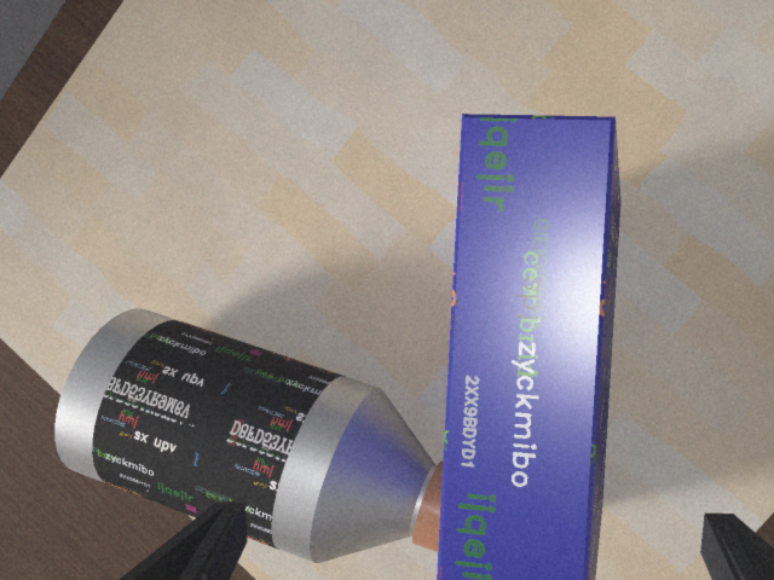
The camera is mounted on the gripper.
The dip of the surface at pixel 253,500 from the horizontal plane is 16°.
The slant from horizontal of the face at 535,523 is 0°.
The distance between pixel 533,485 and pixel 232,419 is 16cm.
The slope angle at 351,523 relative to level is 39°.
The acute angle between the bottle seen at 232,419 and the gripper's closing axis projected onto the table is 16°.
